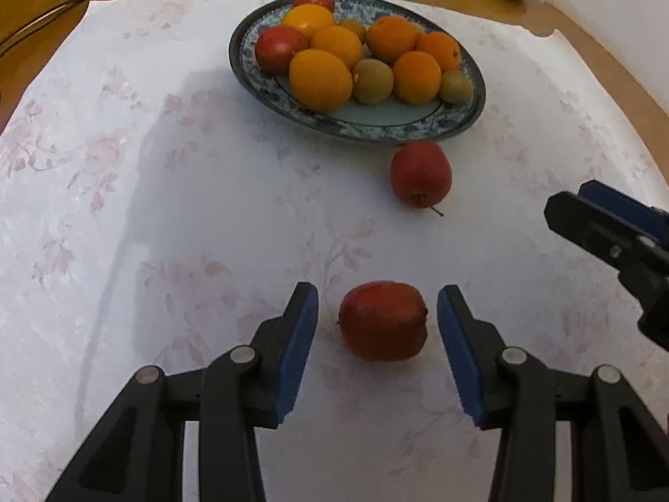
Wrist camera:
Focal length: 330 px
The estimated width of the red apple is 32 mm.
Measured from the camera, the red apple is 108 mm away.
The direct distance between the blue patterned plate at pixel (368, 122) and the red apple at pixel (382, 328) works out to 118 mm.
Along the camera's viewing axis, the blue patterned plate is 184 mm out.
